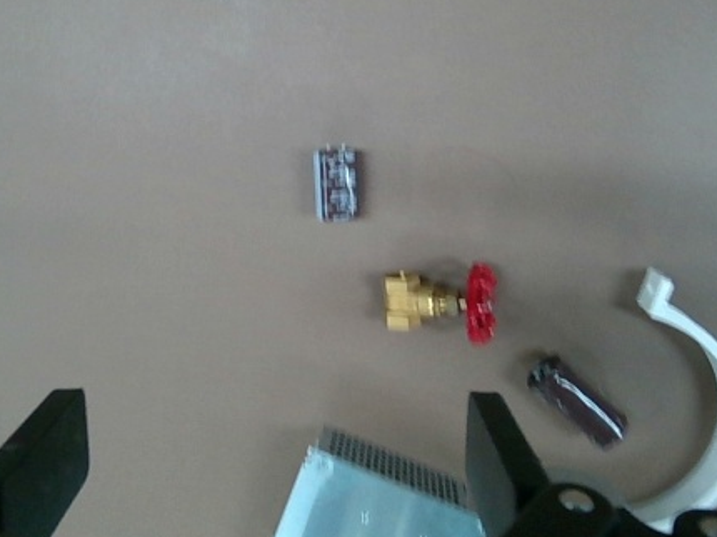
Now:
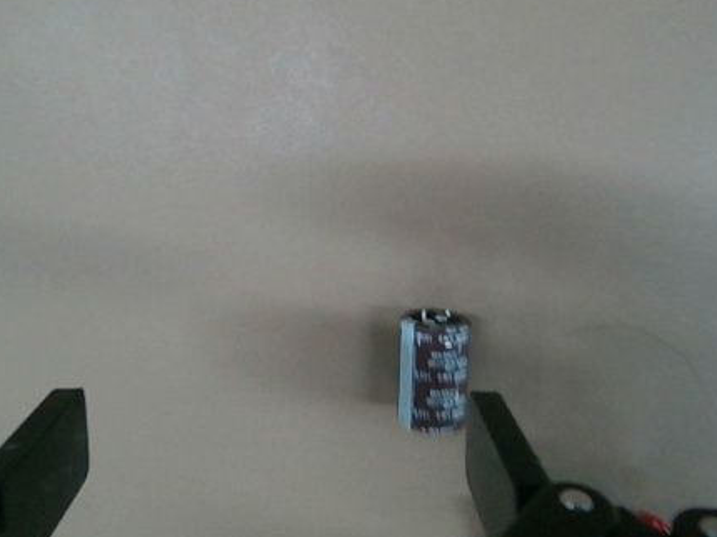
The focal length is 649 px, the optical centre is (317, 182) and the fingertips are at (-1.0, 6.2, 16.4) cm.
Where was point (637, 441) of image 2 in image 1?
[476, 224]
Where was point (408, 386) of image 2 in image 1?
[319, 194]
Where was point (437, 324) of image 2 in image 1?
[337, 151]
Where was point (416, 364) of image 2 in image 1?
[321, 176]
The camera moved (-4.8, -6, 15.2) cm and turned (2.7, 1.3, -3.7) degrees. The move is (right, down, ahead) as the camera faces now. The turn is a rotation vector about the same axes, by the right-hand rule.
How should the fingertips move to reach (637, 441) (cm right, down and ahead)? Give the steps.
Same point in image 1: (476, 224)
Lens distortion: small
Without the rotation = (476, 224) rotated by (-2.7, -1.3, 3.7) degrees = (457, 264)
Parallax in x = 457 - 637 = -180 px
Pixels from centre = 457 - 317 = 140 px
Depth = (focal length * move right - pixels from centre * move ahead) / parallax = (649 * (-4.8) - 140 * 15.2) / (-180) = (-3115.2 - 2128) / (-180) = -5243.2 / (-180) = 29.1 cm
Right of the camera ~ 14.6 cm
Down from the camera ~ 11.8 cm
Offset = (right, down, depth) - fingertips = (14.6, 11.8, 29.1) - (-1.0, 6.2, 16.4) = (15.6, 5.6, 12.7) cm
If I closed now, would that point be between the fingertips? no
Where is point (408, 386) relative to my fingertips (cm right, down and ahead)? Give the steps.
Same point in image 1: (319, 194)
Lens distortion: small
Without the rotation = (319, 194) rotated by (-2.7, -1.3, 3.7) degrees = (303, 224)
Parallax in y = 224 - 386 = -162 px
Pixels from centre = 224 - 182 = 42 px
Depth = (focal length * move down - pixels from centre * move ahead) / parallax = (649 * (-6) - 42 * 15.2) / (-162) = (-3894 - 638.4) / (-162) = -4532.4 / (-162) = 28.0 cm
Right of the camera = (x - centre x) * depth / focal length = (408 - 317) * 28.0 / 649 = 3.9 cm
Down from the camera = (y - centre y) * depth / focal length = (386 - 182) * 28.0 / 649 = 8.8 cm
Offset = (right, down, depth) - fingertips = (3.9, 8.8, 28.0) - (-1.0, 6.2, 16.4) = (4.9, 2.6, 11.6) cm
If I closed now, would that point be between the fingertips? no
